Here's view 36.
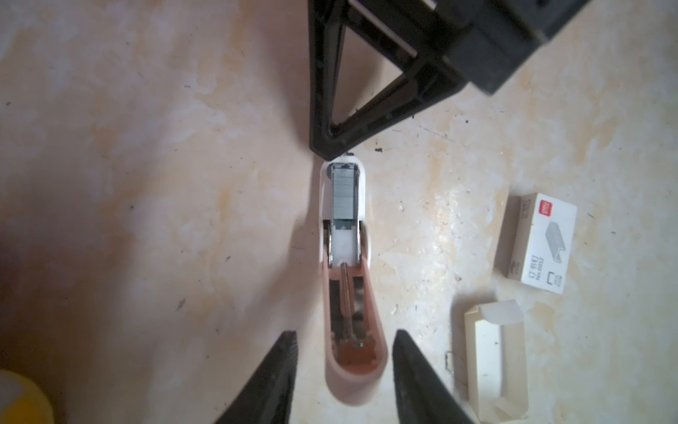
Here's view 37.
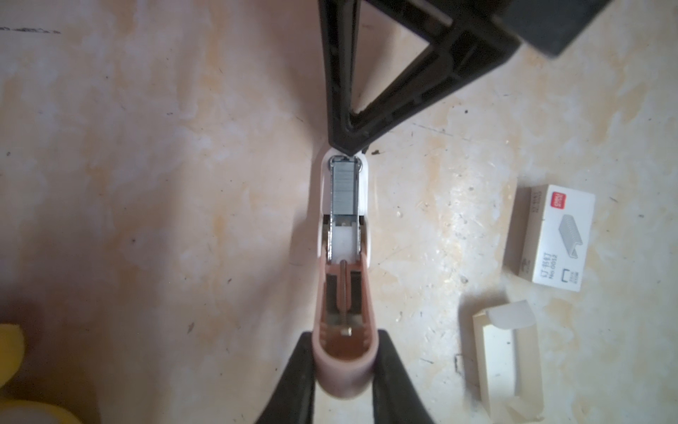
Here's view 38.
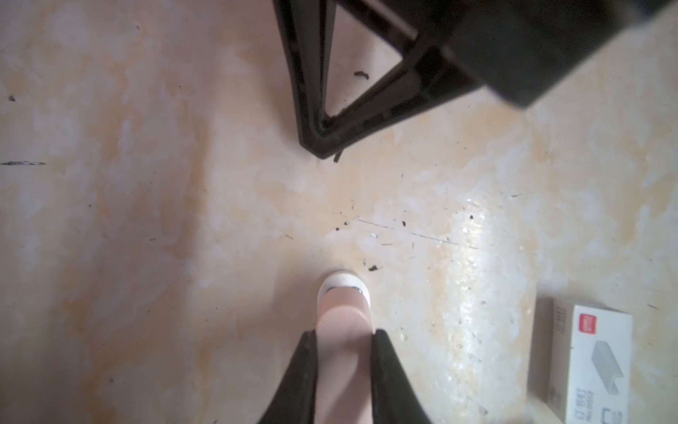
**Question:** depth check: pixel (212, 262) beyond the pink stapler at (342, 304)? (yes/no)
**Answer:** Yes.

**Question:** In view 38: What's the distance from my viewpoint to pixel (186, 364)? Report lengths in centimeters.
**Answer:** 12.8

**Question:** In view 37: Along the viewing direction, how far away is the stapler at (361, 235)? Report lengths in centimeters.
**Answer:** 12.7

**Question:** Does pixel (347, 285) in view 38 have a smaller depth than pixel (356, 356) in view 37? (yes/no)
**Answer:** No.

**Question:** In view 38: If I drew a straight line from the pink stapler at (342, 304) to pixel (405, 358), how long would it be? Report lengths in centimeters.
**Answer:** 6.6

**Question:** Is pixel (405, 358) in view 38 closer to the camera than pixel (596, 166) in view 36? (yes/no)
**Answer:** Yes.

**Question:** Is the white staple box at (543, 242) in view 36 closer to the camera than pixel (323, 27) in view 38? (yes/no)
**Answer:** No.

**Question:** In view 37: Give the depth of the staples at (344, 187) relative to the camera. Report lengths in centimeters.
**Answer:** 12.8

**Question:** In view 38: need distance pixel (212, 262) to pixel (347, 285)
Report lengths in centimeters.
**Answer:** 7.6

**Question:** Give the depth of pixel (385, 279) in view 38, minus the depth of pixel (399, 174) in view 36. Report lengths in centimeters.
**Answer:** -2.3

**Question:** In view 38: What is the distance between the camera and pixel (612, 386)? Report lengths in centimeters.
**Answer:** 11.6

